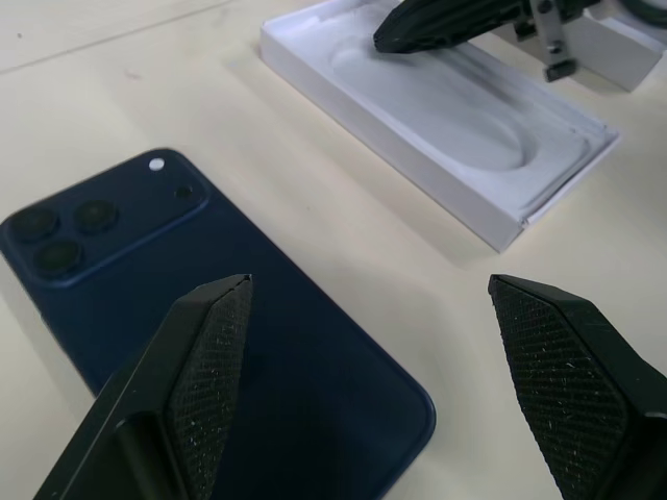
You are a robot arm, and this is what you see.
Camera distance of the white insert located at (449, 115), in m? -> roughly 0.224 m
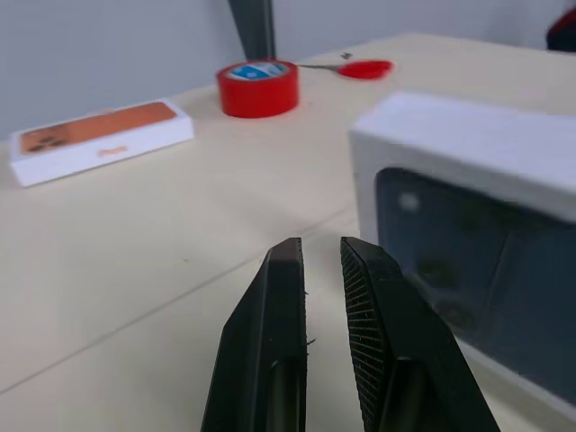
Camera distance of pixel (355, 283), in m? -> roughly 0.080 m
